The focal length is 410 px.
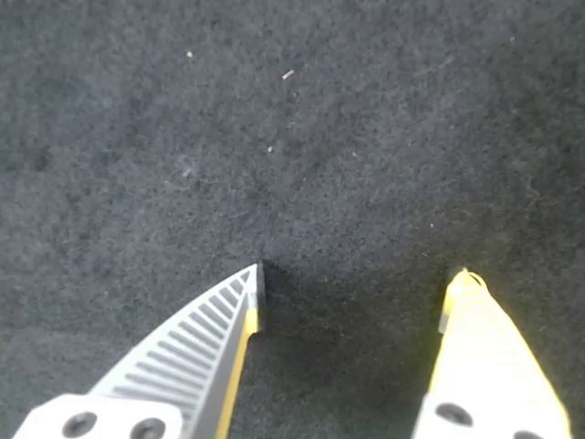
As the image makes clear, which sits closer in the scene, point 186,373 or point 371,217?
point 186,373

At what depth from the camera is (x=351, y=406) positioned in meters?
0.138

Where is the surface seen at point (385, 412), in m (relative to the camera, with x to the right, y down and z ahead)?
(0.031, 0.063, 0.138)

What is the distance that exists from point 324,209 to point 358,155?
0.061ft

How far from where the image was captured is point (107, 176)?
12.4cm

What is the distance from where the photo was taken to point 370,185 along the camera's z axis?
0.121 metres

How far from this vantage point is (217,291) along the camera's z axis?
11.1 centimetres

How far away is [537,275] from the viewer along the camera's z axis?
125mm

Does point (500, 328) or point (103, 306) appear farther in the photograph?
point (103, 306)

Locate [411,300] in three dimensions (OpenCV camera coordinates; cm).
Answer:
(3.7, 2.5, 12.9)

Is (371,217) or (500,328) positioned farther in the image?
(371,217)

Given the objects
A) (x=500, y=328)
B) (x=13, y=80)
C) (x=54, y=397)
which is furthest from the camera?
(x=54, y=397)

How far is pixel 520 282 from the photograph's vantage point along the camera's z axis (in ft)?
0.412

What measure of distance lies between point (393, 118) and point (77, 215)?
0.099 m

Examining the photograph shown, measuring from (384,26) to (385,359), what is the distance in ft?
0.326

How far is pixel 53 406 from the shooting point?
72 mm

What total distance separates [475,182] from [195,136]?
0.270 ft

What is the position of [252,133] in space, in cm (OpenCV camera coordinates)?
(-1.1, -2.5, 11.9)

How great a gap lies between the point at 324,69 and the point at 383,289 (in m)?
0.068

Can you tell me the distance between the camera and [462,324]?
0.328ft

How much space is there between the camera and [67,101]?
0.394 feet

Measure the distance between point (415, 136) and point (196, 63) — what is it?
0.212 feet

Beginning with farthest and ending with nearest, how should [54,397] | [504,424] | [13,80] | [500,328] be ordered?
[54,397]
[13,80]
[500,328]
[504,424]
